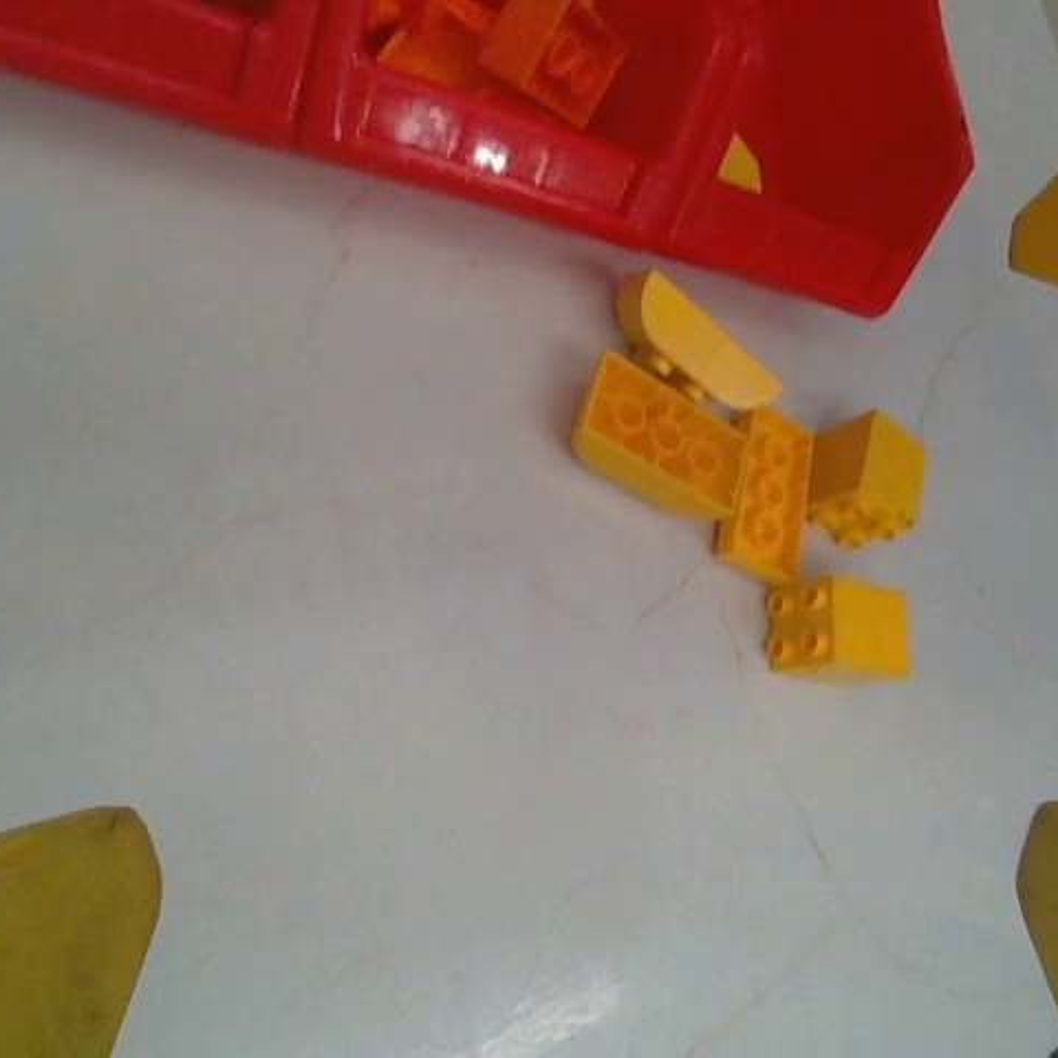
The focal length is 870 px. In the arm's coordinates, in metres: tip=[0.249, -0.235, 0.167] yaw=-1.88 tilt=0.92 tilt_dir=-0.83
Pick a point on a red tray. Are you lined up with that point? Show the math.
Red tray: at (838, 89)
Going straight down, the gripper lands at: (252, 829)
Error right in the image ≈ 0.206 m
Error up in the image ≈ 0.300 m
Image right, in the arm's axes = (cos(yaw), sin(yaw)) = (cos(-1.88), sin(-1.88)) = (-0.304, -0.953)
Image up, in the arm's axes = (-sin(yaw), cos(yaw)) = (0.953, -0.304)
Move = error right · image right + error up · image up = 0.206 · (-0.304, -0.953) + 0.300 · (0.953, -0.304) = (0.223, -0.288) m
Goal = tip + move = (0.249, -0.235) + (0.223, -0.288) = (0.472, -0.523) m
Length of the move = √(0.223² + (-0.288)²) = 0.364 m
Lined up (within 0.02 m)? 0.364 ≥ 0.02, so no
